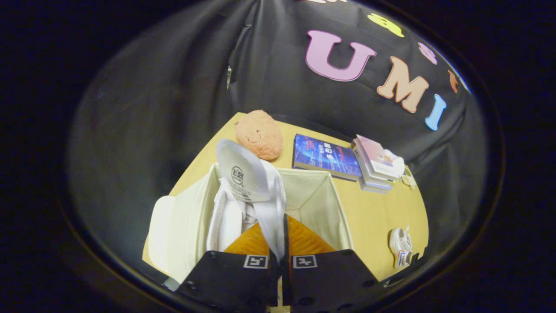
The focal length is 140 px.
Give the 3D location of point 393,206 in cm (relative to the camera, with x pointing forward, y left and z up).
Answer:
(42.5, -46.3, -21.0)

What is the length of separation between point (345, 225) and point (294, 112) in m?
0.696

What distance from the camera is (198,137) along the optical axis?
25.97 inches

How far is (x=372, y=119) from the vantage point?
645 mm

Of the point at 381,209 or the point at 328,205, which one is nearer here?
the point at 328,205

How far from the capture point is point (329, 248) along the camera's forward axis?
8.0 cm

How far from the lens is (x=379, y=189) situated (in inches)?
17.89

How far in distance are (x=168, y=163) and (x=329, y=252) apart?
754 mm

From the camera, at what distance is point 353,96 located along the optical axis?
586mm

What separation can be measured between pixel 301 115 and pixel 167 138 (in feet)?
2.261

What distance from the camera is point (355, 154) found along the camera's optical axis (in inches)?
21.60

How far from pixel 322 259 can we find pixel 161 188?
815 millimetres

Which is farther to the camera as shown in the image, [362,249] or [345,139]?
[345,139]

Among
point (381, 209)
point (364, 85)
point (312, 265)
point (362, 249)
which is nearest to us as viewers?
point (312, 265)

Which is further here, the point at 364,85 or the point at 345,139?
the point at 345,139

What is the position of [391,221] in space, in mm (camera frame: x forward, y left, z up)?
(367, -413, -258)

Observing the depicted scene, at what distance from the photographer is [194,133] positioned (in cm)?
62.3

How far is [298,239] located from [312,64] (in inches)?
29.02

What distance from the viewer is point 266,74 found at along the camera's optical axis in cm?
58.2

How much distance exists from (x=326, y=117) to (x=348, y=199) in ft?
1.686

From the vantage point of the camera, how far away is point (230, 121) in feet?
1.849

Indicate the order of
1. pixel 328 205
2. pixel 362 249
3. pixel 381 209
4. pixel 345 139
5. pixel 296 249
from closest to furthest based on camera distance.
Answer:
pixel 296 249, pixel 328 205, pixel 362 249, pixel 381 209, pixel 345 139

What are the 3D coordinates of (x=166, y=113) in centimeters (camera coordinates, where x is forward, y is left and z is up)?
(40.7, 46.9, 22.6)
